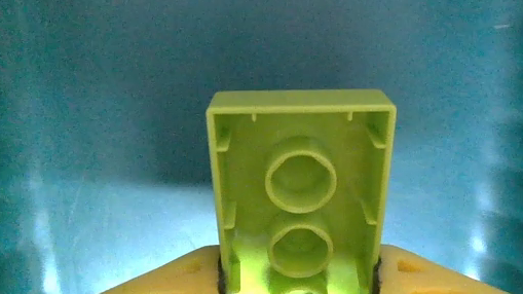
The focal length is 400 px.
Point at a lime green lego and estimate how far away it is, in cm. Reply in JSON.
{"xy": [301, 157], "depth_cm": 8.2}
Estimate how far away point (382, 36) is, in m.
0.111
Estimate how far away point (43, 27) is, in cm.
9.6
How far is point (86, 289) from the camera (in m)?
0.115
